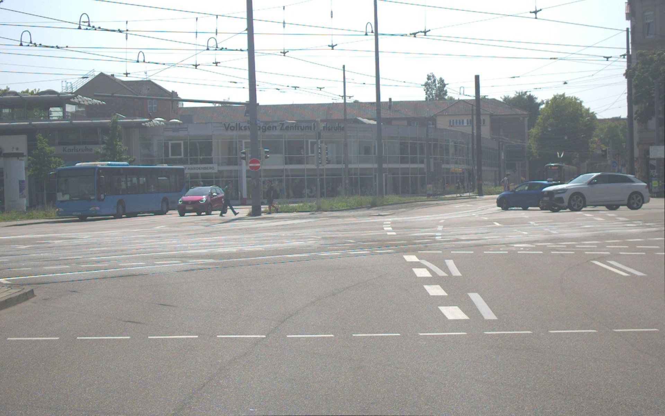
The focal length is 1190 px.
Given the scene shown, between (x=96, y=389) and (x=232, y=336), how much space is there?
332 cm

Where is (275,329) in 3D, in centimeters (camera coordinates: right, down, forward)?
(-60, 135, 1286)

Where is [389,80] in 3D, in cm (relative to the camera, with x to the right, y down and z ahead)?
(389, -807, 7805)

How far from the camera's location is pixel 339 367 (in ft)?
33.3

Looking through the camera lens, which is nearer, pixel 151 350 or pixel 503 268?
pixel 151 350

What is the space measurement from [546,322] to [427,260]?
29.5 feet

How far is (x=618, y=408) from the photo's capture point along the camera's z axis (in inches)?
322

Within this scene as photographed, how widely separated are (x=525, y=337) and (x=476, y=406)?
393 centimetres

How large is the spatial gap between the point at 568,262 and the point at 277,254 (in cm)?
625

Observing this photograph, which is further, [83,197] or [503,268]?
[83,197]

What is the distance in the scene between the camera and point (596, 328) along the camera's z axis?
13030 millimetres

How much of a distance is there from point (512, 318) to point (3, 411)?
737 centimetres

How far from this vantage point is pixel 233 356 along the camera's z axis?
35.5ft

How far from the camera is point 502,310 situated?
48.9 ft

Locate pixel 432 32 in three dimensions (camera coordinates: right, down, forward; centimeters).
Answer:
(281, -467, 3258)

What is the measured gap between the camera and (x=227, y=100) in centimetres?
5712

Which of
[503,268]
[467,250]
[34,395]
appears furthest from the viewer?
[467,250]

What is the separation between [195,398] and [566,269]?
1303 centimetres

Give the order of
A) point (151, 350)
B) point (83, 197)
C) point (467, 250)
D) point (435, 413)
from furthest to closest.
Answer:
point (83, 197) → point (467, 250) → point (151, 350) → point (435, 413)

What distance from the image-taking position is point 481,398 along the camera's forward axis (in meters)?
8.71

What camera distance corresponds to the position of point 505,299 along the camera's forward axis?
53.6 ft

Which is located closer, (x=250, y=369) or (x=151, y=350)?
(x=250, y=369)

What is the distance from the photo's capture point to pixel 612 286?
58.8ft
